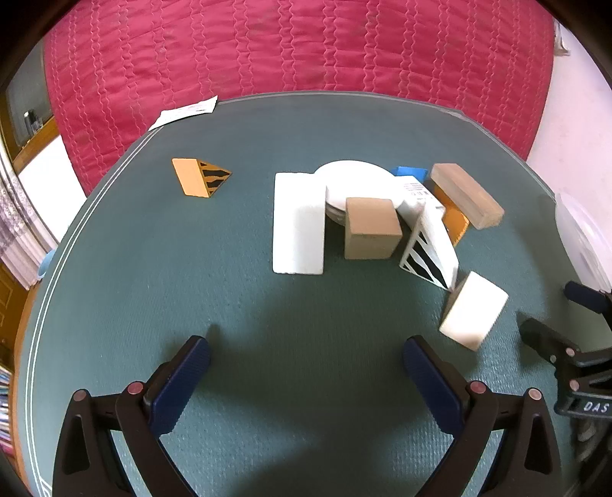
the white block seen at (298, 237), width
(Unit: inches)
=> 1.1 in
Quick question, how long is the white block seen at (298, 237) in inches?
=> 2.3 in
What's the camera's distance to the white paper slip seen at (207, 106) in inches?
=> 14.7 in
